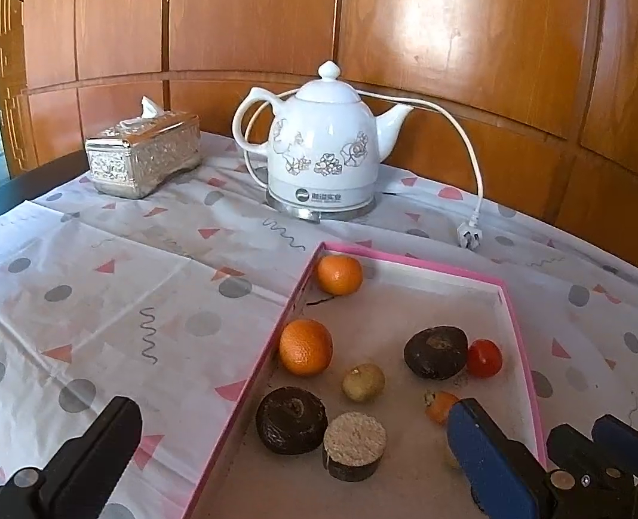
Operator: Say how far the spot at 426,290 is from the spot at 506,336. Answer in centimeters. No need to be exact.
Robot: roughly 9 cm
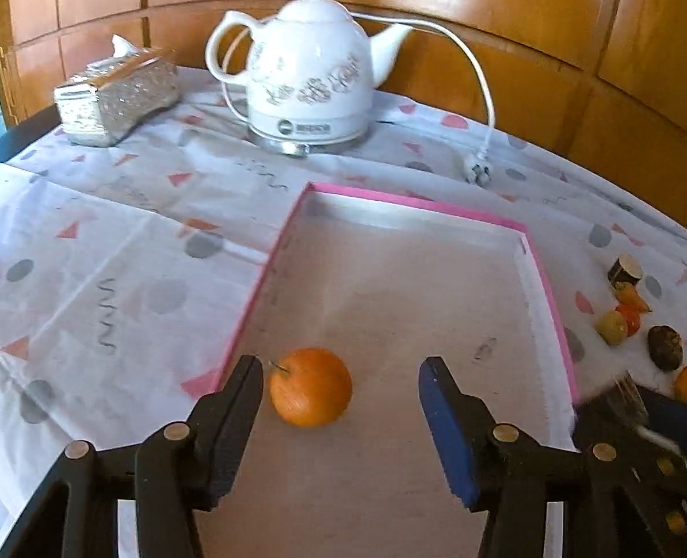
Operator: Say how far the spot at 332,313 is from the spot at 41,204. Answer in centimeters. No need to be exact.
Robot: roughly 35 cm
